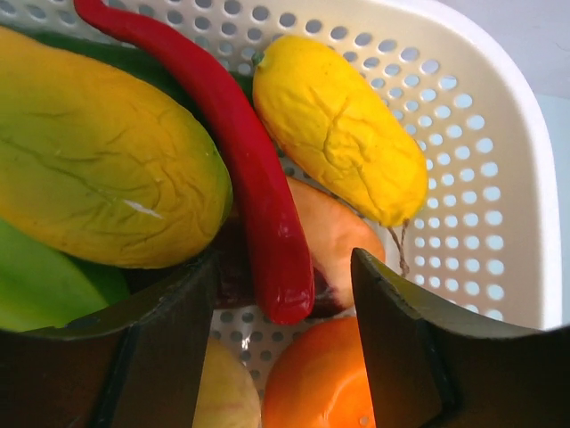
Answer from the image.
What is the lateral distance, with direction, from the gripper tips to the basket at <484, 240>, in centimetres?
right: 9.7
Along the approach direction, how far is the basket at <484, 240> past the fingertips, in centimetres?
1.6
